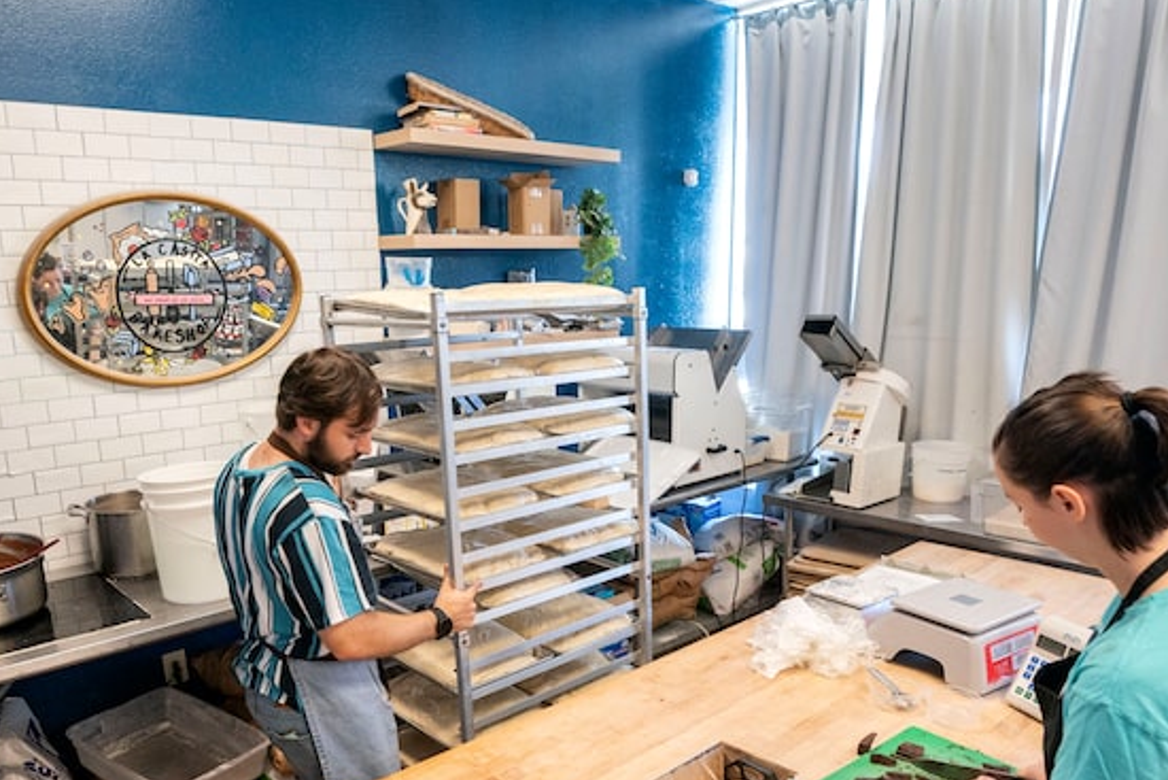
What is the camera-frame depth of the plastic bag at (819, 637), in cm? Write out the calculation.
Edge pixels: (748, 645), (876, 645)
True span across the line of sight ~ 32.2 cm
Span in pixels = 876 - 748 = 128 px
Focal length ~ 880 px
Depth = focal length * true span / span in pixels = 880 * 32.2 / 128 = 221.4 cm
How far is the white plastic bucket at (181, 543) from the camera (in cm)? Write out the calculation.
Edge pixels: (176, 502), (197, 606)
True span across the line of sight ~ 33.0 cm
Span in pixels = sqrt((197 - 176)**2 + (606 - 502)**2) = 106 px
Depth = focal length * true span / span in pixels = 880 * 33.0 / 106 = 274.0 cm
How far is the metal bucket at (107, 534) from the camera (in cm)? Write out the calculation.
Edge pixels: (104, 493), (126, 579)
True span across the line of sight ~ 30.6 cm
Span in pixels = sqrt((126 - 104)**2 + (579 - 493)**2) = 89 px
Depth = focal length * true span / span in pixels = 880 * 30.6 / 89 = 302.6 cm
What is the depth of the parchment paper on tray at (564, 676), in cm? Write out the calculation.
Edge pixels: (524, 693), (607, 658)
True span across the line of sight ~ 30.3 cm
Span in pixels = sqrt((607 - 524)**2 + (693 - 658)**2) = 90 px
Depth = focal length * true span / span in pixels = 880 * 30.3 / 90 = 296.3 cm
